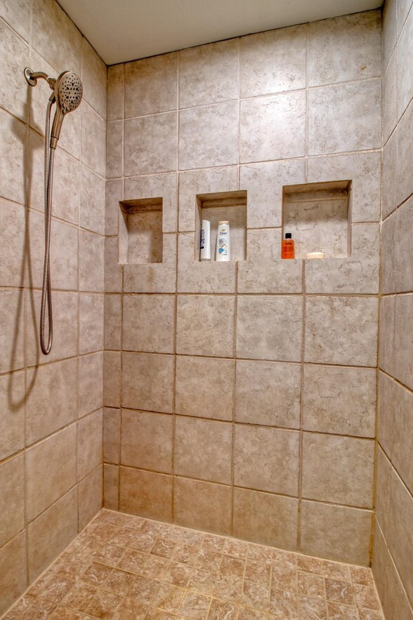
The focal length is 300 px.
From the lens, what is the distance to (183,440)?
1.30 m

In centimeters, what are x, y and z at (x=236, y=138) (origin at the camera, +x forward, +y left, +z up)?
(122, -12, 70)

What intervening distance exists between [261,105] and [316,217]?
494mm

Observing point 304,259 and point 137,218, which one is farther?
point 137,218

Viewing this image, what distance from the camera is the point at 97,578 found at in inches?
42.0

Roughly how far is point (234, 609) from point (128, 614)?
0.33m

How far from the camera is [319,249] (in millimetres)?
1214

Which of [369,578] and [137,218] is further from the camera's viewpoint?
[137,218]

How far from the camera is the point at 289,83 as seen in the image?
1.17 m

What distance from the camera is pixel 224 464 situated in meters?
1.26

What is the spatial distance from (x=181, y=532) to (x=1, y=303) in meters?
1.15

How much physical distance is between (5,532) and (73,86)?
55.1 inches

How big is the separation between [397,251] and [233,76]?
956 millimetres

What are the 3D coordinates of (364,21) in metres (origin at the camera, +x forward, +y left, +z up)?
(1.10, -0.58, 1.06)

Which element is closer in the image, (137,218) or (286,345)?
(286,345)

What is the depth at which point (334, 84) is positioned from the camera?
1128 millimetres

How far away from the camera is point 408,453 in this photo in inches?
31.9

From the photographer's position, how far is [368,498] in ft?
3.66

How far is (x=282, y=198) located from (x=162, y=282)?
60 centimetres

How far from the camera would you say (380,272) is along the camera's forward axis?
3.59ft

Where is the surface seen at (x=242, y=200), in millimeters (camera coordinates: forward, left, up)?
(1298, -156, 473)
